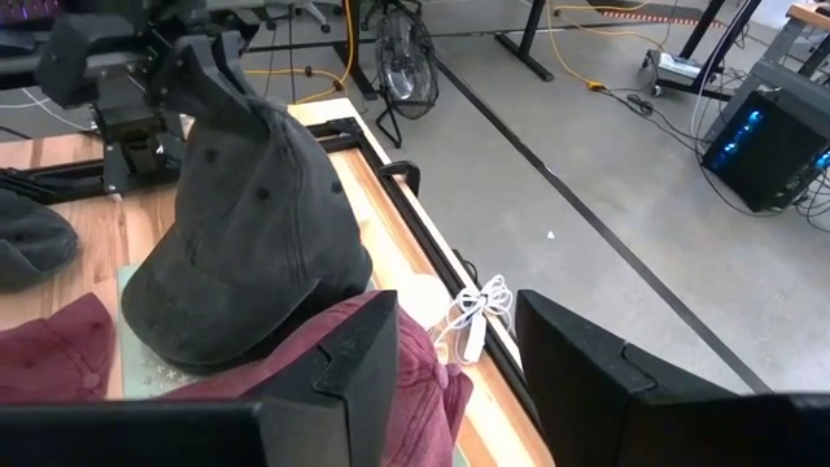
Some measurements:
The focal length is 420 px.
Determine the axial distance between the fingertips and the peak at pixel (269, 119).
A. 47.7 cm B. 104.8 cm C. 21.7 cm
C
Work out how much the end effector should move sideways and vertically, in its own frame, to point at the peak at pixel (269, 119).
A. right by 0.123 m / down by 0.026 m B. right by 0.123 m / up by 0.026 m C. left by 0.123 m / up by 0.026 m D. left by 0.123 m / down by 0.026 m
C
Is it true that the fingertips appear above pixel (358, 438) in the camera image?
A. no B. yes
B
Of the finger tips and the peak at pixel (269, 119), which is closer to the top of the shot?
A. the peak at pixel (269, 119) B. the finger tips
A
